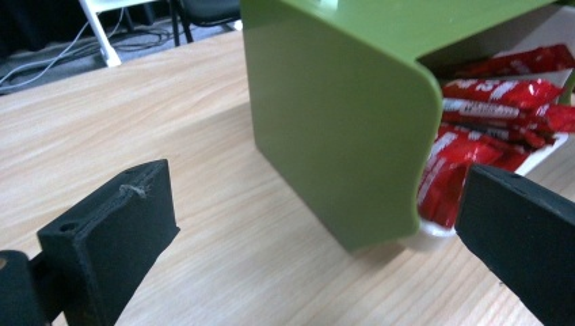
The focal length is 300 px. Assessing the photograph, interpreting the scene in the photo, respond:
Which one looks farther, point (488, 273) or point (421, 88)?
point (488, 273)

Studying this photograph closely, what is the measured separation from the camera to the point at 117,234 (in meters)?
0.066

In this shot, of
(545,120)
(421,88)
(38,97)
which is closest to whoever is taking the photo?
(421,88)

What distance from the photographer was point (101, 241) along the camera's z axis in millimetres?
61

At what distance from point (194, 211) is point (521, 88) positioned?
199mm

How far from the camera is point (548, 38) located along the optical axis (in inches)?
6.47

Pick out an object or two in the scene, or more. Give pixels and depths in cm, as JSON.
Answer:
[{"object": "red packets", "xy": [488, 128], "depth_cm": 14.0}, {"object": "green sleeve wall", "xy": [339, 122], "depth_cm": 13.5}]

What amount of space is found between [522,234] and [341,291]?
12.5cm

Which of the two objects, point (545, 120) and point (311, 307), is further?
point (311, 307)

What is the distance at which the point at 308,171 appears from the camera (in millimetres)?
183

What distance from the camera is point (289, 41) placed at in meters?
0.143

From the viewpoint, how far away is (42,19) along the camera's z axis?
161.0 cm

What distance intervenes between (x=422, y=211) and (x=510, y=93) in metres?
0.068

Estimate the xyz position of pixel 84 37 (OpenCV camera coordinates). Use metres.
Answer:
(-1.185, -0.735, 1.704)

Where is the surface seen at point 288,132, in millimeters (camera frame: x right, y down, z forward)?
(0, -19, 185)

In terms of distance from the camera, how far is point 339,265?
0.589 ft

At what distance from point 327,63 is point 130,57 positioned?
70.93 inches

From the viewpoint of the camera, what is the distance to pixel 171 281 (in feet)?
0.571
